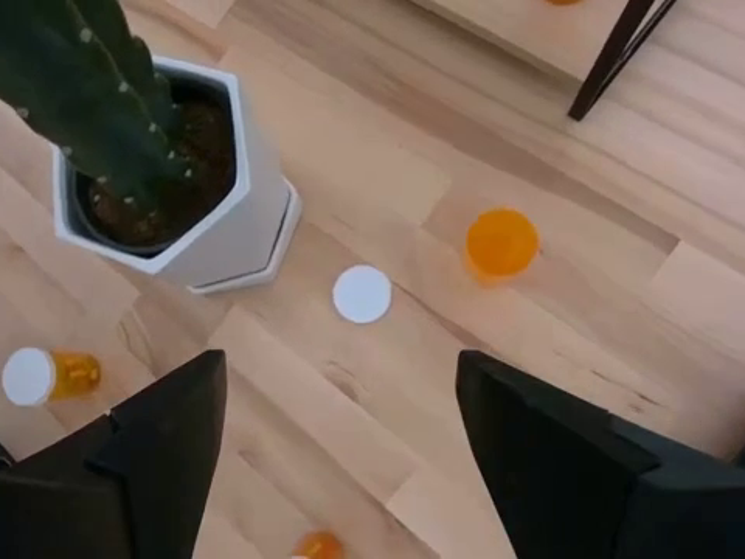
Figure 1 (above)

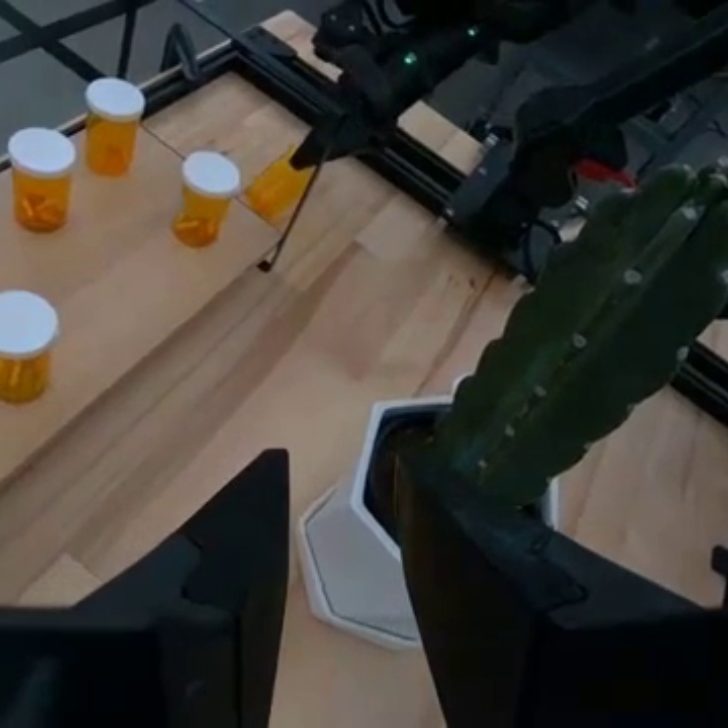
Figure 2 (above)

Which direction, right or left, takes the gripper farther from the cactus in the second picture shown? left
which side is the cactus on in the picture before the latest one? left
